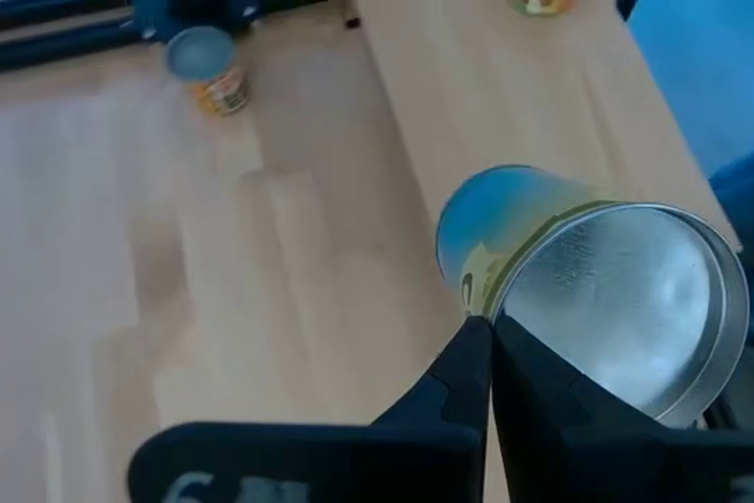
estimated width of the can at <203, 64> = 5.2 cm
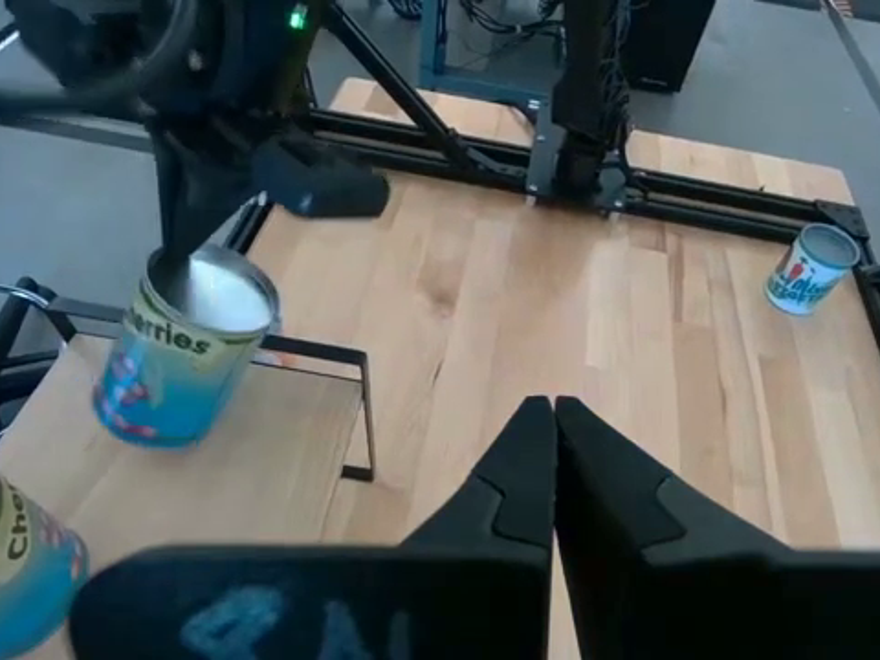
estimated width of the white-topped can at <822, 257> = 6.0 cm
